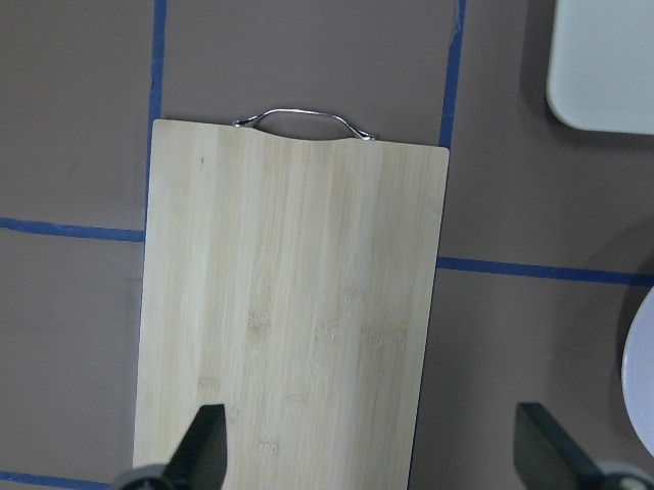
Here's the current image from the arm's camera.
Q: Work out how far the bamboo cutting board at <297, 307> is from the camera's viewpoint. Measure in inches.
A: 15.7 inches.
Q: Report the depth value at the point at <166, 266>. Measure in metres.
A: 0.400 metres.
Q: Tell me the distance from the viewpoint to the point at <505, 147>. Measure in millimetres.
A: 388 millimetres.
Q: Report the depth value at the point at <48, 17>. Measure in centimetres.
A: 38.9 centimetres.
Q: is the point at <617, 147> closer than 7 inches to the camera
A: No.
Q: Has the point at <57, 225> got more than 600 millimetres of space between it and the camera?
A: No.
